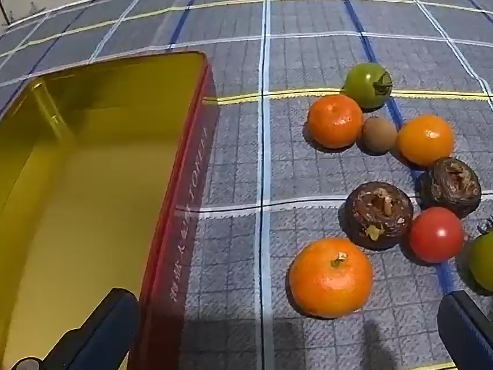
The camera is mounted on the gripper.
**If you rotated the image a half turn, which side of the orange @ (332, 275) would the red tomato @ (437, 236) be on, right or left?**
left

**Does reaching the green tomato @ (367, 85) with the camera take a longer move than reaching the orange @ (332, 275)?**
yes

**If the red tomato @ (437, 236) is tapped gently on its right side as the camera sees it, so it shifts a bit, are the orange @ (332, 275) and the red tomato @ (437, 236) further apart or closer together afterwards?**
closer together

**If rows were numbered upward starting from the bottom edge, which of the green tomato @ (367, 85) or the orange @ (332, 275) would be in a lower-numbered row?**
the orange

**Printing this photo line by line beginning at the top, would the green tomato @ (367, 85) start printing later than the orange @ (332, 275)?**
no

